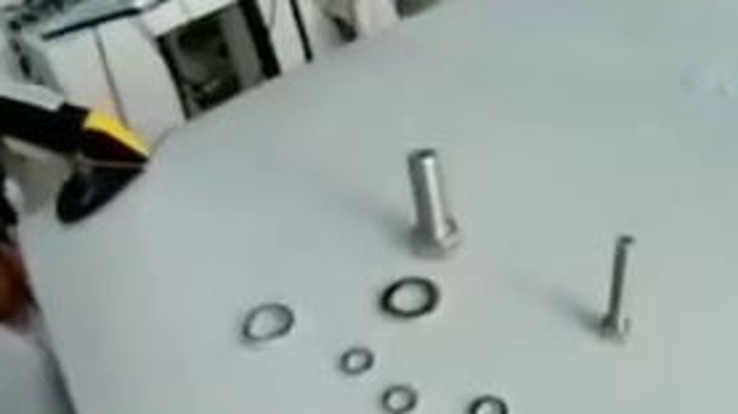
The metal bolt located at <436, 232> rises 65 millimetres from the table.
